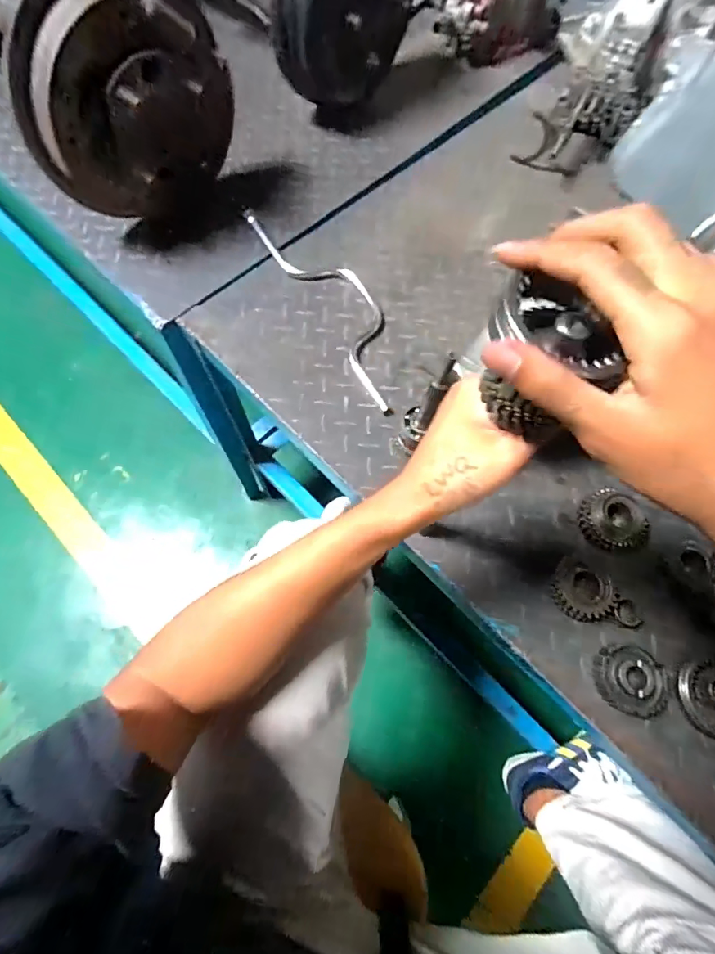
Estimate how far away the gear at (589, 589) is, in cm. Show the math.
Edge pixels: (553, 577), (613, 612)
Actual size across the line of sight ≈ 7.6 cm
Size in pixels = √((613 − 553)² + (612 − 577)²) = 69 px
Focal length ≈ 470 px
Distance = focal length × actual size / size in pixels = 470 × 7.6 / 69 = 51.8 cm
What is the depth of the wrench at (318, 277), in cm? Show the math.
Edge pixels: (249, 210), (393, 414)
Actual size across the line of sight ≈ 34.5 cm
Size in pixels = √((393 − 249)² + (414 − 210)²) = 250 px
Distance = focal length × actual size / size in pixels = 470 × 34.5 / 250 = 64.9 cm
